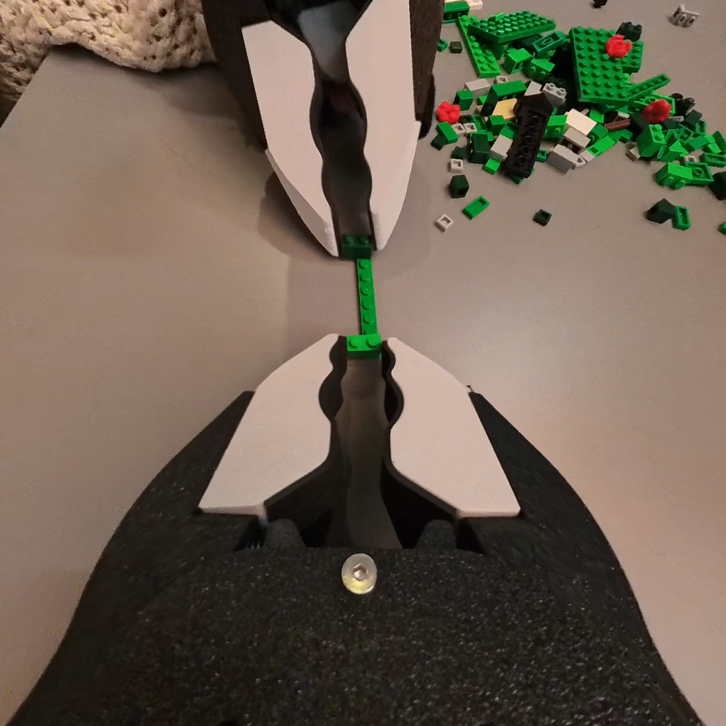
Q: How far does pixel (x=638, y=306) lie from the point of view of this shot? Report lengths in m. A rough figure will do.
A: 0.17 meters
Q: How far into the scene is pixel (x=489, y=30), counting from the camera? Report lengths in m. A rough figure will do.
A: 0.22 meters
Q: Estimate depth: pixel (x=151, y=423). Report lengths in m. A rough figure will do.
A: 0.14 meters
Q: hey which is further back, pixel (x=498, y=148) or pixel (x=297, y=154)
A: pixel (x=498, y=148)
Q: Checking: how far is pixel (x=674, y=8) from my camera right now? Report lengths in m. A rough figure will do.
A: 0.27 meters
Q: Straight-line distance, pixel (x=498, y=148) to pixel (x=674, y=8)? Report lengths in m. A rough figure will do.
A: 0.27 meters
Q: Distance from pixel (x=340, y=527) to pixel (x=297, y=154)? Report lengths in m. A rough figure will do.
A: 0.16 meters
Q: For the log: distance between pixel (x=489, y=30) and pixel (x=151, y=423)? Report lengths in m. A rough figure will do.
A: 0.34 meters
